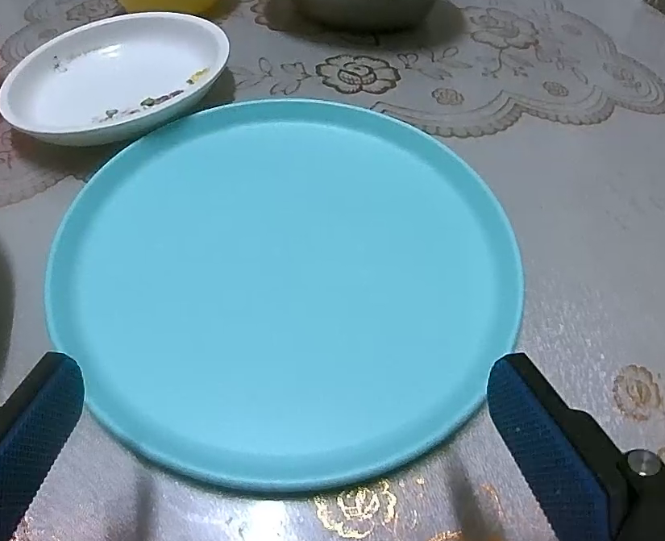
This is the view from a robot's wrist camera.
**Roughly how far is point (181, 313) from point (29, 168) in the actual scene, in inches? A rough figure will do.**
6 in

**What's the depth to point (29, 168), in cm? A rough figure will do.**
24 cm

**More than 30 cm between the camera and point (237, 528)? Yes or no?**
no

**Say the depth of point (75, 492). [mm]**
145 mm

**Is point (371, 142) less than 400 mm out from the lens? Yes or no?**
yes

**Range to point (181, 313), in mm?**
192 mm

